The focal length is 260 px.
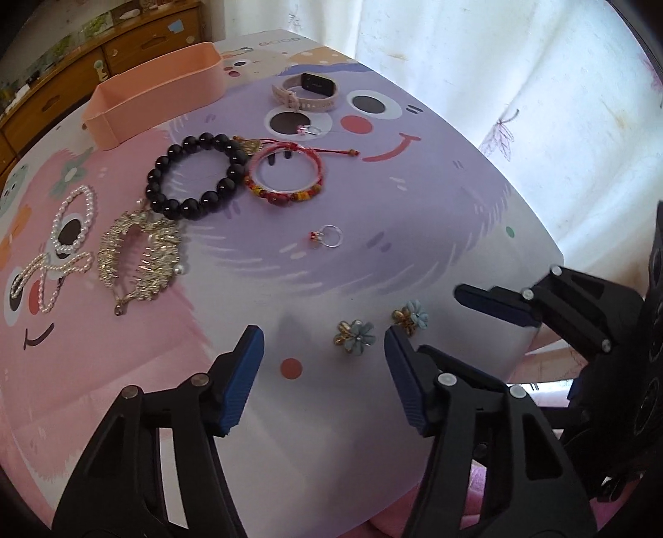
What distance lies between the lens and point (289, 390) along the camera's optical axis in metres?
0.133

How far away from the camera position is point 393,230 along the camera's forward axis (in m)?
0.185

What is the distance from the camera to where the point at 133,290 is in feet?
0.462

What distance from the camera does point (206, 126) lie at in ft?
0.692

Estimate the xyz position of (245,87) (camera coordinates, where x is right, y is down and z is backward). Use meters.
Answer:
(-0.097, -0.210, -0.247)

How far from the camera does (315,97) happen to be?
239mm

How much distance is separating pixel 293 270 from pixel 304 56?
349 mm

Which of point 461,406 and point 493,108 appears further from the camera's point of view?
point 493,108

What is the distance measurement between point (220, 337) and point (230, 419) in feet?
0.240

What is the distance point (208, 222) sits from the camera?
169 mm

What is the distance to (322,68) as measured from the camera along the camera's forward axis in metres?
0.284

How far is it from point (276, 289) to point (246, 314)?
2.4 cm

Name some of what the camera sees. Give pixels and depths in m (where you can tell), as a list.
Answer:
- silver ring (330, 237)
- watch (309, 92): 0.242 m
- red woven bracelet (286, 176)
- pearl strand (62, 248)
- pink tray (158, 89): 0.168 m
- gold hair clip (139, 253): 0.152 m

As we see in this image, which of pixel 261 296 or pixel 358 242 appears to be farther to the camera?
pixel 358 242

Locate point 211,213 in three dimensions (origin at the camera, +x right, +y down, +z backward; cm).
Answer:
(-8.3, -3.4, -17.2)

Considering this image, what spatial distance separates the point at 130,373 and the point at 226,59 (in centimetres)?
42.6

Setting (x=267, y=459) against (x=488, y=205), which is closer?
(x=267, y=459)

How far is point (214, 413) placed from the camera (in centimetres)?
6.8
